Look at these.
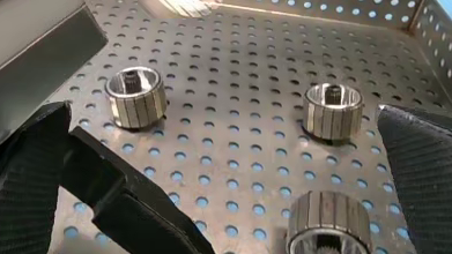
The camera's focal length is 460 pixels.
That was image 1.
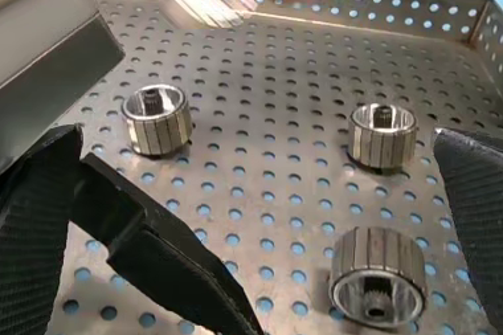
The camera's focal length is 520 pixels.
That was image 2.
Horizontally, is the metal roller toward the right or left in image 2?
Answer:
left
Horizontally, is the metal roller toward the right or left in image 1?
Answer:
left
